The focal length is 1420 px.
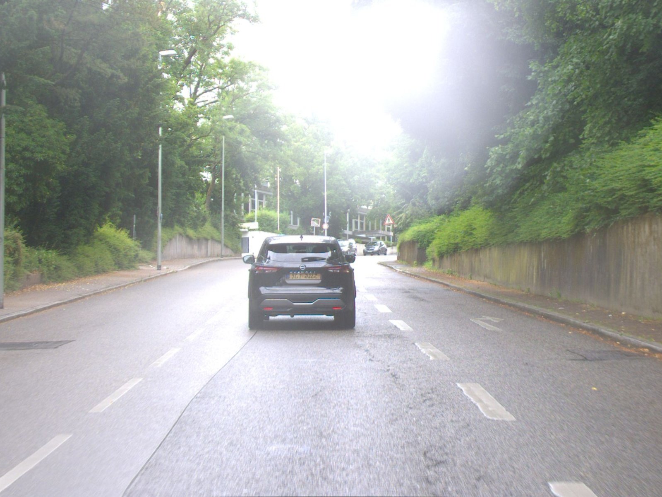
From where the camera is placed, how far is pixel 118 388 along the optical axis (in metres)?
15.3

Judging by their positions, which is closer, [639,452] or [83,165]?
[639,452]

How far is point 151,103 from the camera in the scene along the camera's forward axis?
5126cm

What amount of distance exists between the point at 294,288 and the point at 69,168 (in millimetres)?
22023

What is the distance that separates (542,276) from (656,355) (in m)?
18.7

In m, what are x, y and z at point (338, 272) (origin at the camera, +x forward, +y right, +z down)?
(23.15, 0.12, 0.38)

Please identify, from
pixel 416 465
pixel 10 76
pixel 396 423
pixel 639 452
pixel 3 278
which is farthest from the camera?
pixel 3 278

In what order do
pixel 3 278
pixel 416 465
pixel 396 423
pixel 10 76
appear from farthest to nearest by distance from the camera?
pixel 3 278 → pixel 10 76 → pixel 396 423 → pixel 416 465

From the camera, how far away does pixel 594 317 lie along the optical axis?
2710 cm

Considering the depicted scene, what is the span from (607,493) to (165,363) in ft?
34.0

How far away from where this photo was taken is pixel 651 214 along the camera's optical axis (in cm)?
2601

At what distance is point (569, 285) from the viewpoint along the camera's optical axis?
3407cm

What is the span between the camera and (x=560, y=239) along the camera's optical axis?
34.5 metres

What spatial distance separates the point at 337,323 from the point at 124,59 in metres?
23.7

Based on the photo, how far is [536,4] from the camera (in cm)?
3251

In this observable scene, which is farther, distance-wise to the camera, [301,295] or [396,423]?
[301,295]

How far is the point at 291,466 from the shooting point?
31.8ft

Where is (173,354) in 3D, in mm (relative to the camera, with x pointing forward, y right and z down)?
(20068, -2231, 1485)

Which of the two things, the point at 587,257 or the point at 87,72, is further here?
the point at 87,72

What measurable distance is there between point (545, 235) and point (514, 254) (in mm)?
7645

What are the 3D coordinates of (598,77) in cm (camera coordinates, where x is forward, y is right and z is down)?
(3316, 625, -397)

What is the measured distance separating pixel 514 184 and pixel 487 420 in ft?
81.4

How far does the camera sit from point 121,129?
49719 mm
